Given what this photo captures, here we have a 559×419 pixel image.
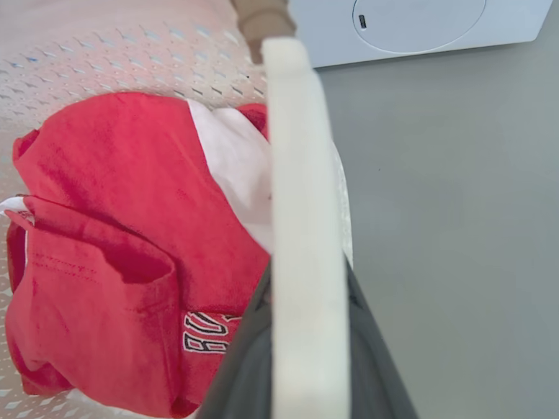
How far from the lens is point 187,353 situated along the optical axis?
0.607 ft

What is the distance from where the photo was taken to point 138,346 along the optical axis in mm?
177

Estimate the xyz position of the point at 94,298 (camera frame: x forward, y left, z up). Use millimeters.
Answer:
(184, 93, -45)

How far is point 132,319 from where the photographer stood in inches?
6.92

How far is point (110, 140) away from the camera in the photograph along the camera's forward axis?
0.639 feet

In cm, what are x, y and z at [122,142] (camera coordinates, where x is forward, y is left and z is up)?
(19.3, 8.4, 3.6)

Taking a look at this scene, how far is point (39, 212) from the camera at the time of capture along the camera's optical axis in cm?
20.1

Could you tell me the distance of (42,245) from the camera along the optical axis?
0.638 feet

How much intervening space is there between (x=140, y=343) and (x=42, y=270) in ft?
0.23

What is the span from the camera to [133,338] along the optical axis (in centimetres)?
17.7

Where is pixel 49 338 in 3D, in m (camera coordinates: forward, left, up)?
(0.198, 0.124, -0.070)

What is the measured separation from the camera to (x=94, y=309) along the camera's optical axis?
0.18m

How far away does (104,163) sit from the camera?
0.641 ft
